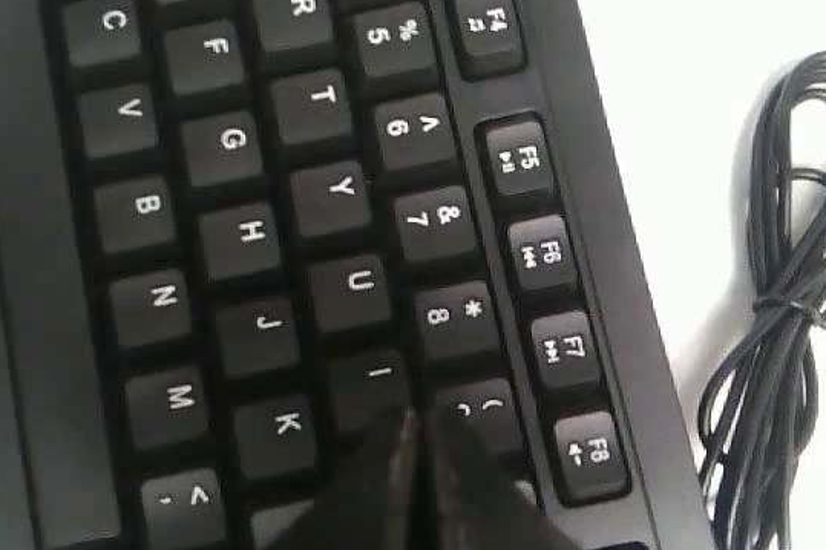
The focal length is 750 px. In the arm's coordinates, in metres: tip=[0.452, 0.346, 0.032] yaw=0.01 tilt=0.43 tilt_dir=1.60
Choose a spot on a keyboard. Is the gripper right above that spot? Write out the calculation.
Keyboard: pixel (256, 201)
Spot straight below the gripper: (418, 480)
Error right in the picture ~ -0.032 m
Error up in the picture ~ 0.052 m
Picture right, in the arm's axes = (cos(yaw), sin(yaw)) = (cos(0.01), sin(0.01)) = (1.000, 0.010)
Picture up, in the arm's axes = (-sin(yaw), cos(yaw)) = (-0.010, 1.000)
Move = error right * picture right + error up * picture up = -0.032 * (1.000, 0.010) + 0.052 * (-0.010, 1.000) = (-0.033, 0.052) m
Goal = tip + move = (0.452, 0.346) + (-0.033, 0.052) = (0.419, 0.398) m
Distance to move = sqrt((-0.033)**2 + 0.052**2) = 0.062 m
Lined up (within 0.02 m)? 0.062 >= 0.02, so no
